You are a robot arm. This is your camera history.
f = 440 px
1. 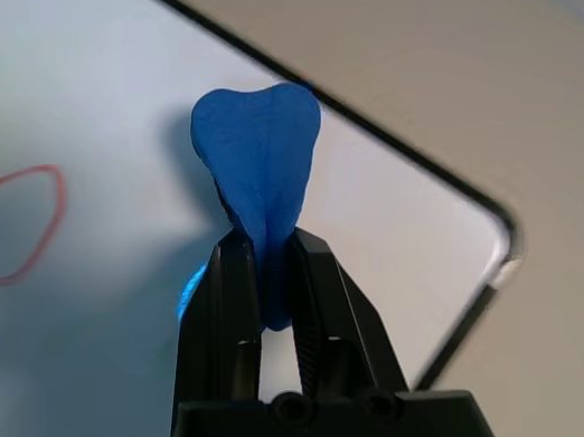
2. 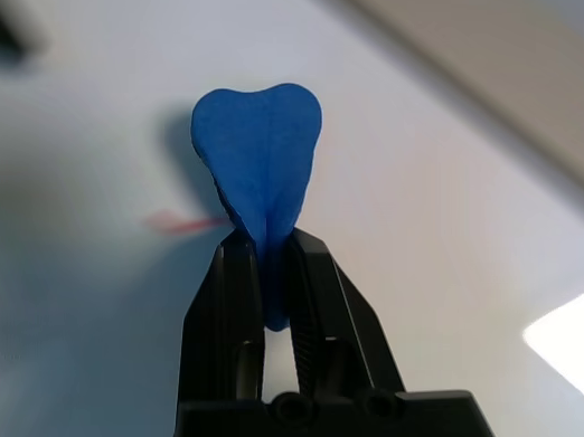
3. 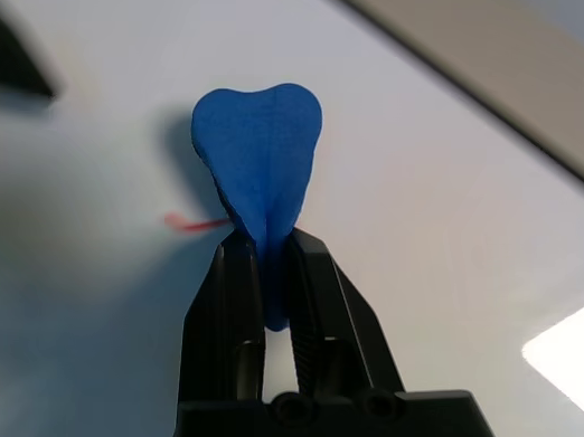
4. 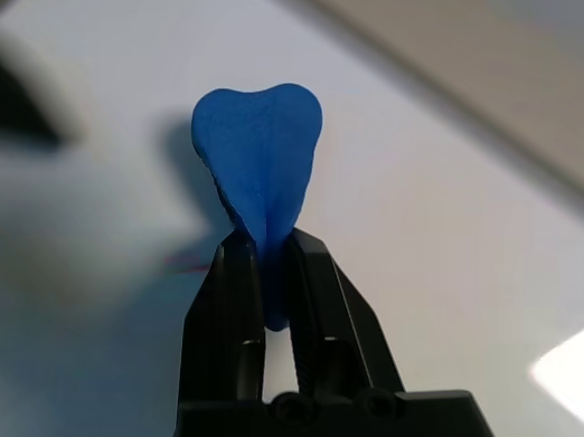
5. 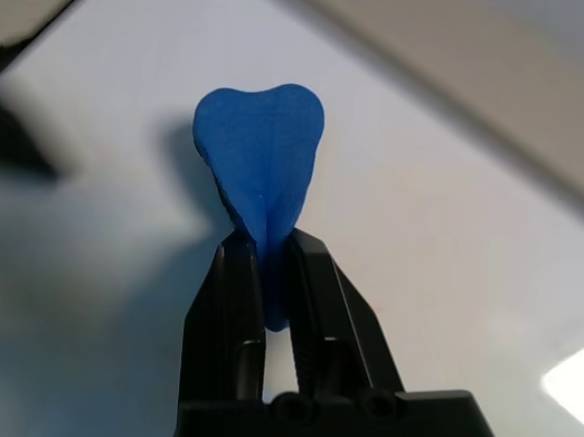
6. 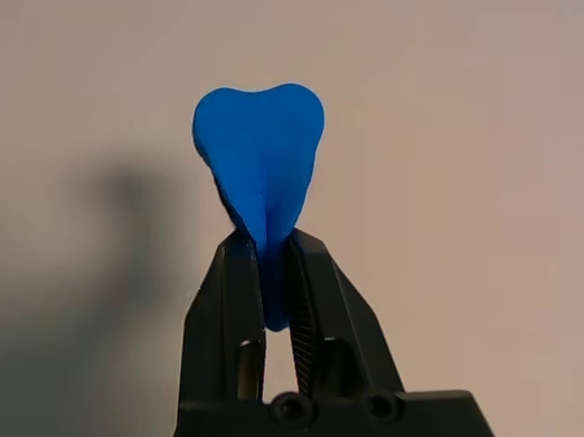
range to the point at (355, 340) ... 9 cm
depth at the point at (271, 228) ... 12 cm
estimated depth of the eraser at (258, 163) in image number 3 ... 13 cm
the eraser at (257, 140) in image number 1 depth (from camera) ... 13 cm
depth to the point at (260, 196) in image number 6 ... 12 cm
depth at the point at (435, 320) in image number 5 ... 17 cm
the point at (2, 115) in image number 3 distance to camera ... 17 cm
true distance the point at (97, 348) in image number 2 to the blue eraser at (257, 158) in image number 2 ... 9 cm
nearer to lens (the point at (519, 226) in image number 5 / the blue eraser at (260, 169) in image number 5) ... the blue eraser at (260, 169) in image number 5
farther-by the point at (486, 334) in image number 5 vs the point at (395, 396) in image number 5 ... 10 cm
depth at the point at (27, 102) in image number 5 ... 18 cm
